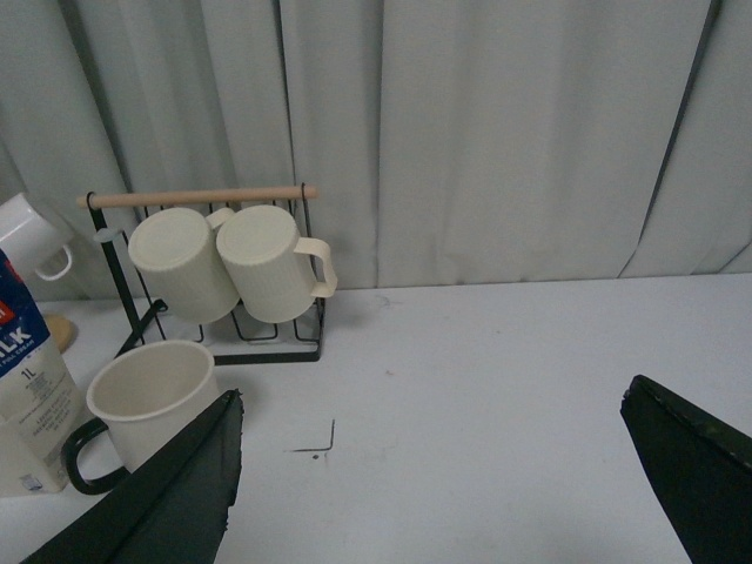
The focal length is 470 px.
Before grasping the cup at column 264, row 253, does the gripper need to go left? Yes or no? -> yes
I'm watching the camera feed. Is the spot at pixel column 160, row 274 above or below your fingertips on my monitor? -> above
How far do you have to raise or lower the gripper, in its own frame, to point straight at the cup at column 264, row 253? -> down by 0.114 m
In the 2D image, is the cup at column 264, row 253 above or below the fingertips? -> above
